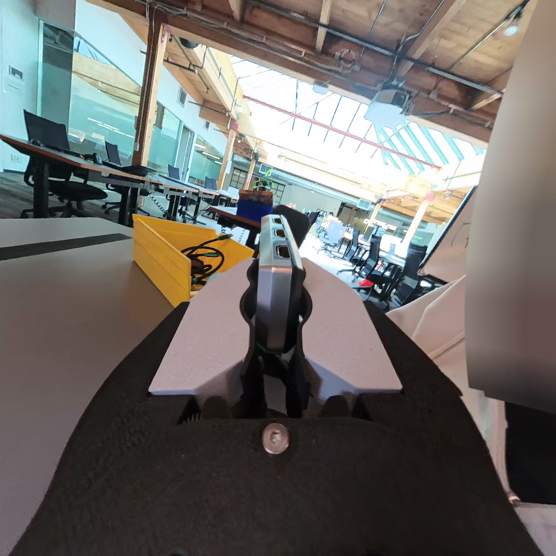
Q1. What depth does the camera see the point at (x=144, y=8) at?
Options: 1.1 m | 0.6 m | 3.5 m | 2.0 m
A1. 3.5 m

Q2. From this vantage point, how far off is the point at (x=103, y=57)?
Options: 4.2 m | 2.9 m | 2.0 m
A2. 4.2 m

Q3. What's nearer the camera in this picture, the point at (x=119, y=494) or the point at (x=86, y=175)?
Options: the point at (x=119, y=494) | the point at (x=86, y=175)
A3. the point at (x=119, y=494)

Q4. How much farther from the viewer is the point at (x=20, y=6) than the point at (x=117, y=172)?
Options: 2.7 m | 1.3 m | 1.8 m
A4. 1.3 m

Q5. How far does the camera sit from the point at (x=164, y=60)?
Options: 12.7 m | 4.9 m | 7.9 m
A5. 4.9 m

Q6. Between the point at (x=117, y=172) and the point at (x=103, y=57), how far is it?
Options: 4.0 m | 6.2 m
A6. 4.0 m

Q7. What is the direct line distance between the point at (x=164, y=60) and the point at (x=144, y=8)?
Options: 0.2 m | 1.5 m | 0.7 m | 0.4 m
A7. 1.5 m

